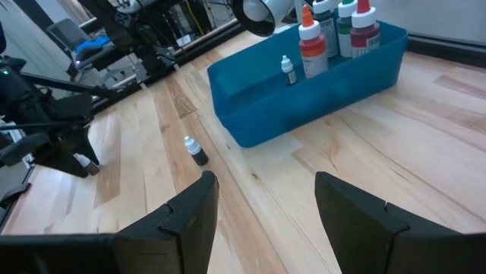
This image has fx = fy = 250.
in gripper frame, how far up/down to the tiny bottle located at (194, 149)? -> Move 7.8 centimeters down.
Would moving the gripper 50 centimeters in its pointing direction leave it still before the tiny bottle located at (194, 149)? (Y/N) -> N
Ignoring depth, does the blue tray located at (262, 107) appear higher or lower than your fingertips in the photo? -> The blue tray located at (262, 107) is higher in the photo.
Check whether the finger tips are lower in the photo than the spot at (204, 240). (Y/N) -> N.
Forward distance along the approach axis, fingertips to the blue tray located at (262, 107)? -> The blue tray located at (262, 107): 20.0 centimeters.
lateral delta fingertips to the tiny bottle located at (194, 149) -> Just about 7.8 centimeters to the left.
